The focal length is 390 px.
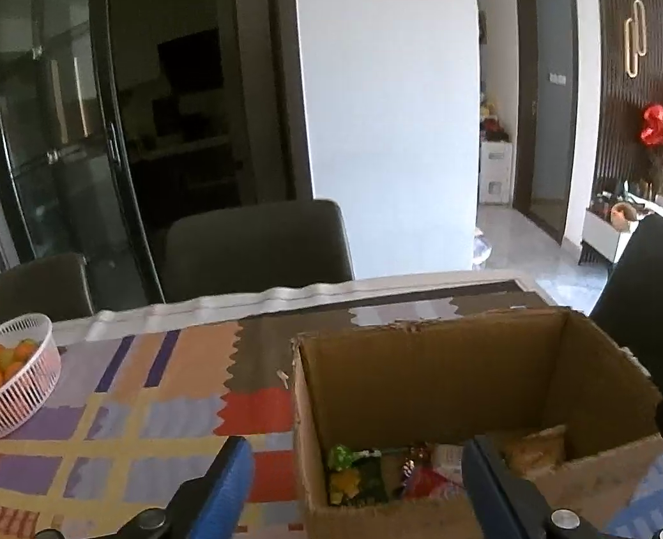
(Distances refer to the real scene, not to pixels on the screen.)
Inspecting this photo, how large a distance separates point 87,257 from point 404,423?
176.0 centimetres

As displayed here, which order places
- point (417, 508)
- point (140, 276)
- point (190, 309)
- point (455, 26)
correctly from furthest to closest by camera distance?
point (140, 276) → point (455, 26) → point (190, 309) → point (417, 508)

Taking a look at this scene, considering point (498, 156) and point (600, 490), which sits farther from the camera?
point (498, 156)

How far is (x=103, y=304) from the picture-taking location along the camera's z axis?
5.602 feet

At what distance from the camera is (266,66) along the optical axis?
1290 mm

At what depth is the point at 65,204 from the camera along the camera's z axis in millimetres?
1460

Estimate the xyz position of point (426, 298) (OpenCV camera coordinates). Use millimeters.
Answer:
(149, 44, 602)

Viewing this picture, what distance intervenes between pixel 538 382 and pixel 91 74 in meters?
1.725

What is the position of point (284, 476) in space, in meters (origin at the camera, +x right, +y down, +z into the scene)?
(-0.047, 0.191, 0.329)

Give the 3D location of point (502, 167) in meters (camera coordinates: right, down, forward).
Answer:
(1.517, -0.987, 3.266)

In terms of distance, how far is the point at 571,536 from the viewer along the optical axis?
5.6 cm

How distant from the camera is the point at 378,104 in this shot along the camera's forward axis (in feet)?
4.054

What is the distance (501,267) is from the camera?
7.538ft

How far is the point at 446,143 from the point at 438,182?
14.8cm

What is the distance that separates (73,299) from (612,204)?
2.537m

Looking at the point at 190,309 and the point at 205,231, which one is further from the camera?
the point at 205,231

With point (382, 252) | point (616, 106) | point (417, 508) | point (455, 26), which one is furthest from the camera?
point (616, 106)

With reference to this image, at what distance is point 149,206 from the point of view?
2.226m

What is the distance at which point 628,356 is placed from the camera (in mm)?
215

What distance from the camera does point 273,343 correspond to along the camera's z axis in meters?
0.531

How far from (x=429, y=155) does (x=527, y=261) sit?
56.65 inches

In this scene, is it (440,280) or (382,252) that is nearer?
(440,280)

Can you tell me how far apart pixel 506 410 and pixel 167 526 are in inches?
13.03
